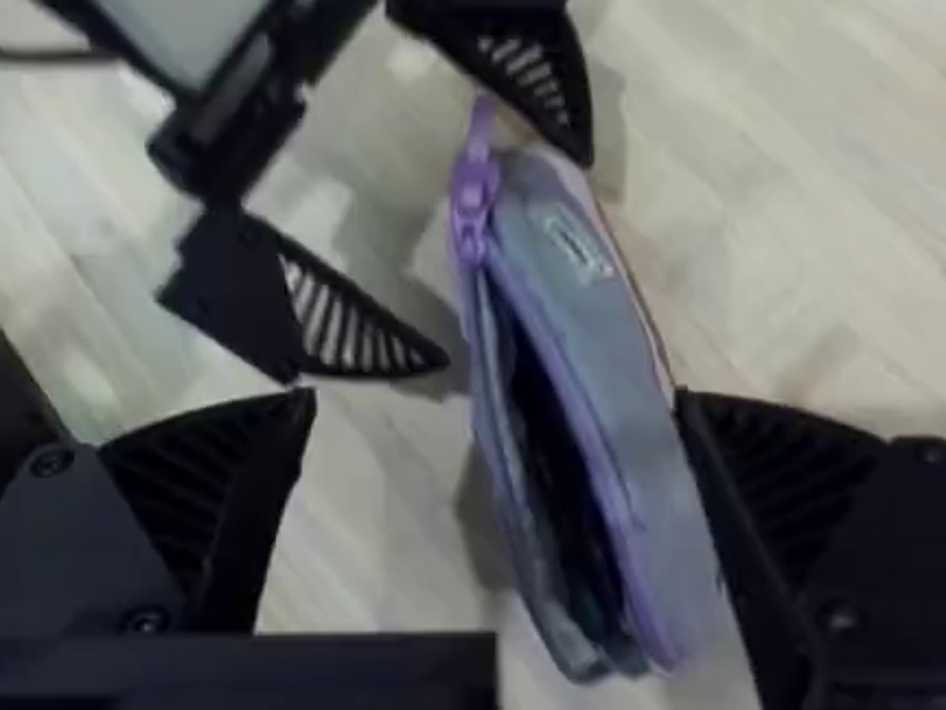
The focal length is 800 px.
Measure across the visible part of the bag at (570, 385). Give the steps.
True size ≈ 7.4 cm
Opposite edges: (473, 412), (664, 361)
Apparent size = sqrt((664 - 473)^2 + (412 - 361)^2) = 198 px
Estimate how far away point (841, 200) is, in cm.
34.7
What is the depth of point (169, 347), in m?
0.43
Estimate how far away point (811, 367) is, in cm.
34.5
